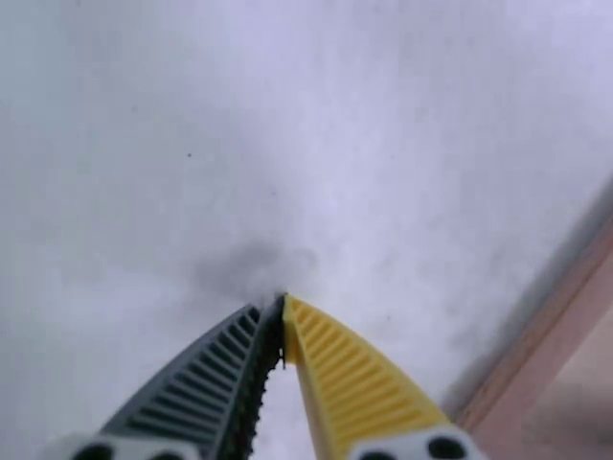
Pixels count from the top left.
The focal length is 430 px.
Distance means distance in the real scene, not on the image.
What's the spatial distance between the spot at pixel (518, 152) and the spot at pixel (127, 308)?
11.9 centimetres
What's the camera's distance to the spot at pixel (393, 107)?
Roughly 11.8 centimetres.
depth of the spot at pixel (463, 118)
About 11.8 centimetres from the camera.
Need depth of the spot at pixel (518, 152) from the camera.
Roughly 12.0 centimetres from the viewpoint.
From the camera, how far is the spot at pixel (42, 177)?
I'd estimate 12.0 centimetres.
How far is the spot at pixel (127, 308) from me, looking through this camera?
I'd say 12.7 centimetres.
The spot at pixel (430, 344) is how far from the camera?
12.9 centimetres or so.
What is the depth value of the spot at pixel (497, 203)?
Estimated at 12.2 centimetres.
